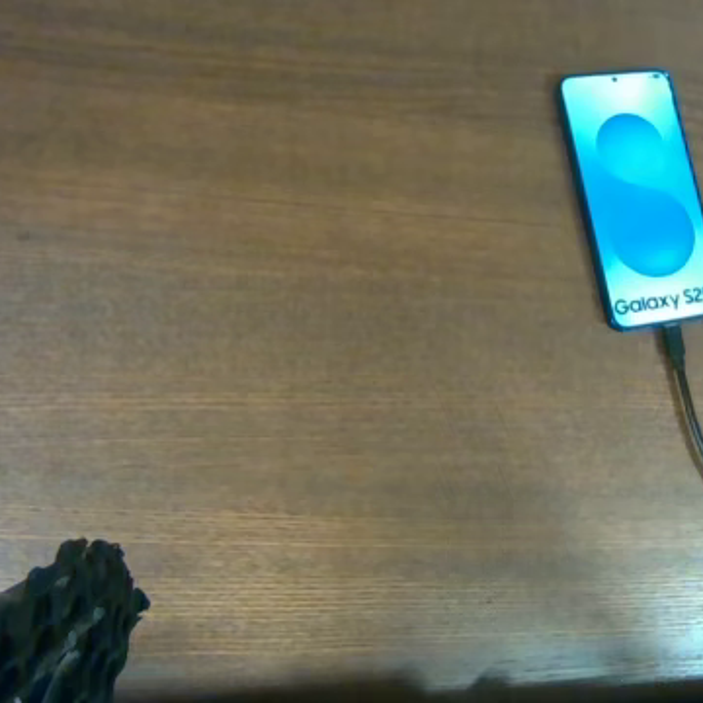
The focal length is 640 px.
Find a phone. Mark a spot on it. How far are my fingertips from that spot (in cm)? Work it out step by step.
Where the fingertips would meet: pixel (430, 577), depth ≈ 9.5 cm
Phone: pixel (645, 223), depth ≈ 37.3 cm
Forward = object depth − fingertip depth = 37.3 − 9.5 = 27.8 cm
Right of the fingertips ≈ 12.4 cm
Down from the fingertips ≈ -11.0 cm
Distance = √(forward² + right² + down²) = √(27.8² + 12.4² + (-11.0)²) = 32.4 cm
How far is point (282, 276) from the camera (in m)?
0.333
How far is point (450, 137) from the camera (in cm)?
36.5
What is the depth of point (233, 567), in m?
0.305
